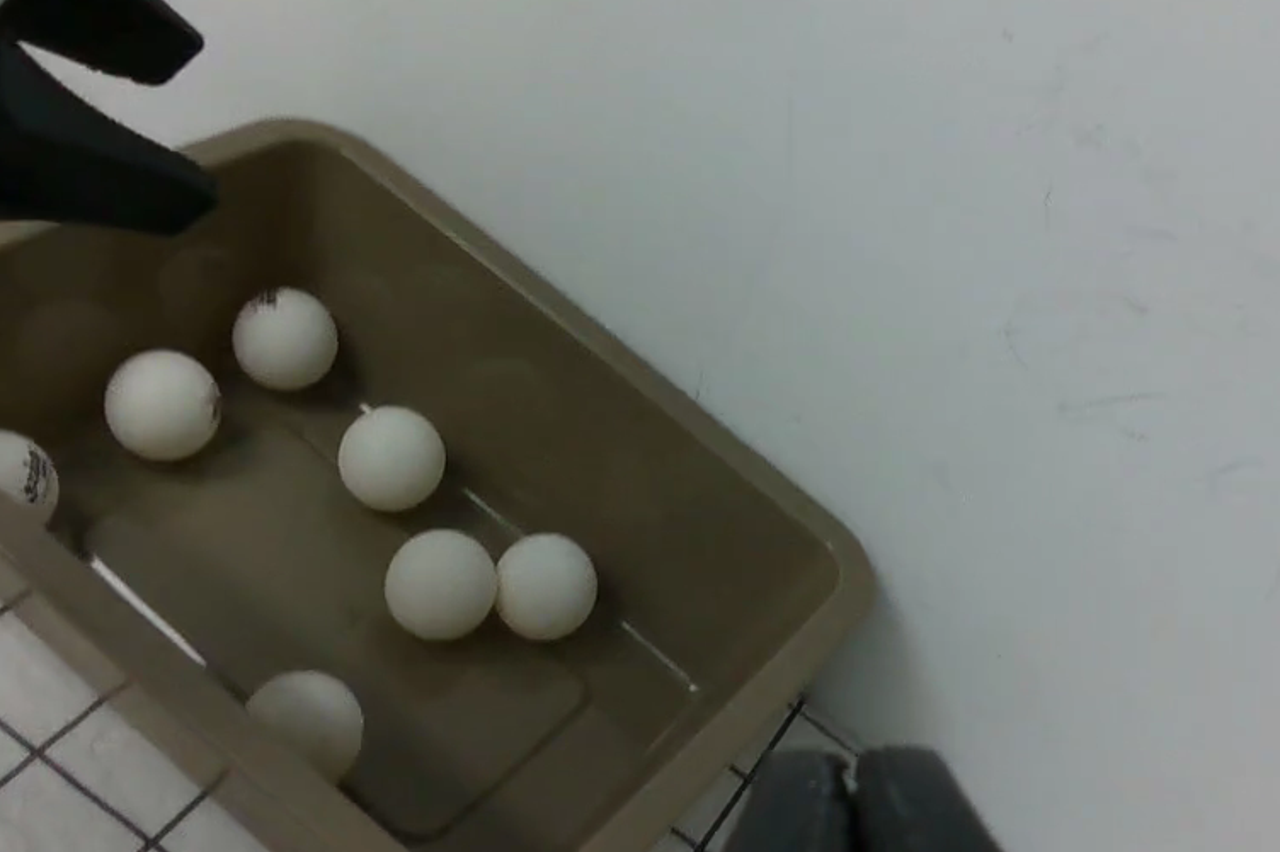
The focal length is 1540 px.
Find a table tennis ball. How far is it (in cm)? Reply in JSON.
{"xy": [440, 579], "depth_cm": 56.3}
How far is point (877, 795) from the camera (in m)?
0.106
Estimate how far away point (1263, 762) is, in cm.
54.0
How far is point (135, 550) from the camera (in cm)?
56.4
